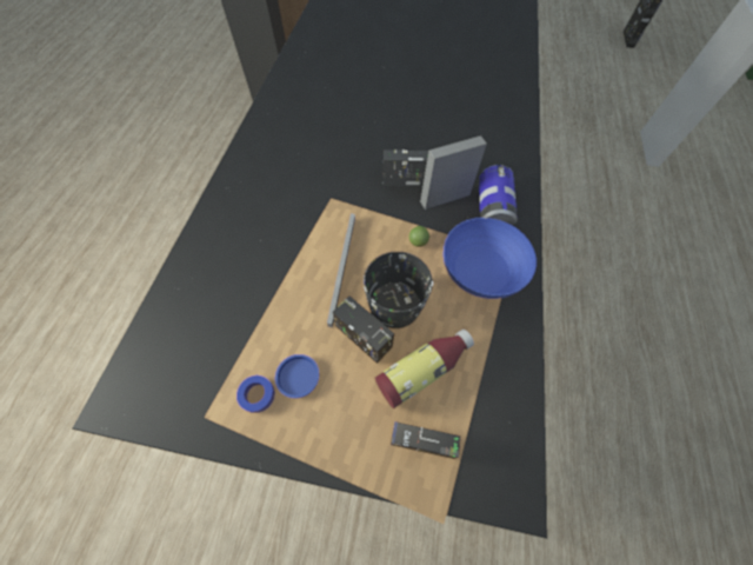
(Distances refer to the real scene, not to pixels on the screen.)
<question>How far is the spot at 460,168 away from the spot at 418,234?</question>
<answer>14.9cm</answer>
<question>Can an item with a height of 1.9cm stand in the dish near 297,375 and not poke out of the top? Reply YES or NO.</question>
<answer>NO</answer>
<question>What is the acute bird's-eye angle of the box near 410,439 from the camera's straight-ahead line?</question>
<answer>79°</answer>
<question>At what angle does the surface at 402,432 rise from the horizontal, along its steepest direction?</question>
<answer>0°</answer>
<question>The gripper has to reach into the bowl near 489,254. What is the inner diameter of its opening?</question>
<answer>15.7cm</answer>
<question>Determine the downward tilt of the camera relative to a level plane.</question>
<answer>62°</answer>
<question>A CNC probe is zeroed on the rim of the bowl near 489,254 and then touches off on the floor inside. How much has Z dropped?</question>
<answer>5.0cm</answer>
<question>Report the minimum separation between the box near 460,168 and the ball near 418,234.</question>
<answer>6.7cm</answer>
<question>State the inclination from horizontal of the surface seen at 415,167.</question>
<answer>90°</answer>
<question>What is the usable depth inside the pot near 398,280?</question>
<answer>9.0cm</answer>
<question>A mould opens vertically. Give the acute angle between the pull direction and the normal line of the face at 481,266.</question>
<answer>0°</answer>
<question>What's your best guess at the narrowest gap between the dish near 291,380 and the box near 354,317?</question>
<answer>6.7cm</answer>
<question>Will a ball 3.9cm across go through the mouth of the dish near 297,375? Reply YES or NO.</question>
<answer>YES</answer>
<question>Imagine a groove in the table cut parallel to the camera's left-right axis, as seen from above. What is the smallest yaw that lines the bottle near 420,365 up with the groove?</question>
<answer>33°</answer>
